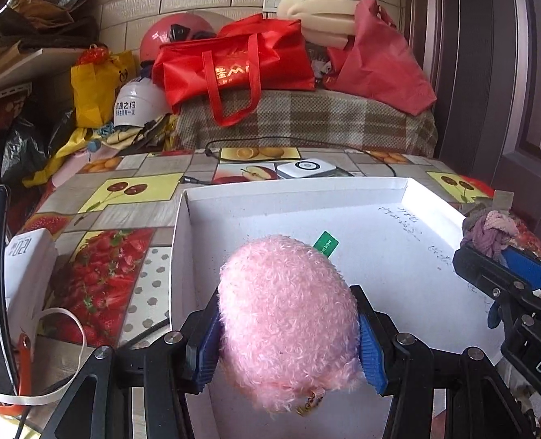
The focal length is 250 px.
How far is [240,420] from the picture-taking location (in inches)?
4.14

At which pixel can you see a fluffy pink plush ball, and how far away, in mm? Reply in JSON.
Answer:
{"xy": [286, 315], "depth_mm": 77}

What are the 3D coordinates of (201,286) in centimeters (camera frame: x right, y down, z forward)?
(-5.6, 5.3, 19.1)

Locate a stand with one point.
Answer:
(25,369)

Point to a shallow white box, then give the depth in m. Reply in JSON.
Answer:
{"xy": [292, 193], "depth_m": 0.283}

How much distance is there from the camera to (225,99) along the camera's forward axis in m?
0.54

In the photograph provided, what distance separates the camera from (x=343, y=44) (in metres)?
0.59

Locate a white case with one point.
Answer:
[27,266]

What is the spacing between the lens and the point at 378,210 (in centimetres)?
30.3

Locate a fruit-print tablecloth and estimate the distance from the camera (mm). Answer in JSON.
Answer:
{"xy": [109, 250], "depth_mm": 228}

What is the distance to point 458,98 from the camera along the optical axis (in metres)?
0.53

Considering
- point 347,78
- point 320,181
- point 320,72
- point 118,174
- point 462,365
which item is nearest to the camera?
point 462,365

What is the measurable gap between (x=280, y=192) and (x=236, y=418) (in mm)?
224

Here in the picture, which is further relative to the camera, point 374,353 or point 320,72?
point 320,72

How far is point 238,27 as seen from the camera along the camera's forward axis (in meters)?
0.51

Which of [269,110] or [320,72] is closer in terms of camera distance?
[269,110]

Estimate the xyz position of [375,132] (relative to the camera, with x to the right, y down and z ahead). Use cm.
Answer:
(27.2, -23.1, 59.0)

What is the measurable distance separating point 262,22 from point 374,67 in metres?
0.32

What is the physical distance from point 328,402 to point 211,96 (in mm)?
588

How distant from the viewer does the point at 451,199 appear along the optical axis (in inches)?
14.22

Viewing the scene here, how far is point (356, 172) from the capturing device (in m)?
0.43

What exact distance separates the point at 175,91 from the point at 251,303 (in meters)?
0.60
